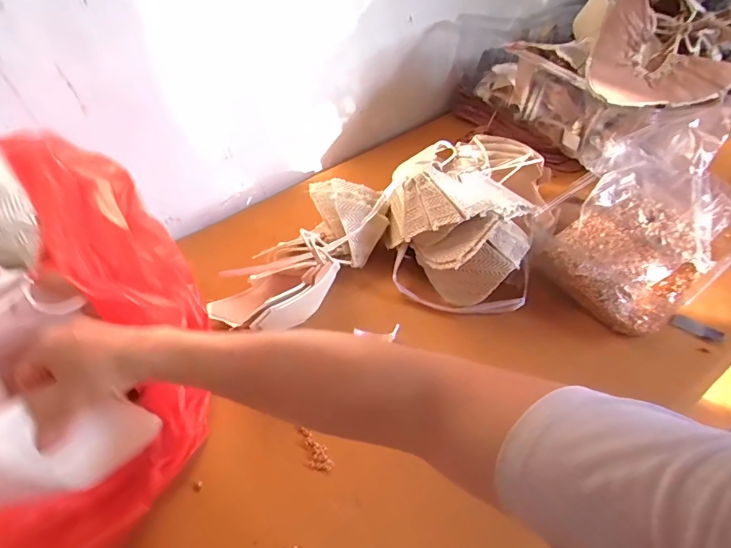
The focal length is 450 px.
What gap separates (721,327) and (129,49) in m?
0.759

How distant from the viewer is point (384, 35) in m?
0.726

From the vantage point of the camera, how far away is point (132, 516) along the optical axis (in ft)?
1.291

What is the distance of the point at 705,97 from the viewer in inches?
21.59

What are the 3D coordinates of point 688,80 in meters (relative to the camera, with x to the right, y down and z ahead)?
(0.409, -0.245, 0.567)

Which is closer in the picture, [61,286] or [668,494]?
[668,494]

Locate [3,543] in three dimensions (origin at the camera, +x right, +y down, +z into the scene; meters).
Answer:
(-0.261, 0.194, 0.323)

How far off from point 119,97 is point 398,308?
0.431 metres

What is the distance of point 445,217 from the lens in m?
0.515

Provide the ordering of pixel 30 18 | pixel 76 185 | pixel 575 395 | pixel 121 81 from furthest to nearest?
1. pixel 121 81
2. pixel 30 18
3. pixel 76 185
4. pixel 575 395

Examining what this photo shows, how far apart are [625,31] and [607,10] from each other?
0.038m

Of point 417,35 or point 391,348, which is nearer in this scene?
point 391,348

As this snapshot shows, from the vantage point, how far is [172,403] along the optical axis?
0.455 m

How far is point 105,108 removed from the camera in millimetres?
545

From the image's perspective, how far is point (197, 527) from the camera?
1.339 ft

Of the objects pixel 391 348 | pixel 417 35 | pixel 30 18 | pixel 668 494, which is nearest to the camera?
pixel 668 494

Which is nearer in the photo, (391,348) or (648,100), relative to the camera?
(391,348)

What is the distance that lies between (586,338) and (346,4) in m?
0.568

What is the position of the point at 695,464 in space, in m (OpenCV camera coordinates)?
(0.136, 0.078, 0.184)

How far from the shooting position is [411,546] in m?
0.395

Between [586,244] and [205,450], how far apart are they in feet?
1.579

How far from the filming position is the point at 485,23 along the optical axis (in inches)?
29.25

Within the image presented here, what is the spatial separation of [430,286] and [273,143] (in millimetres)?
356
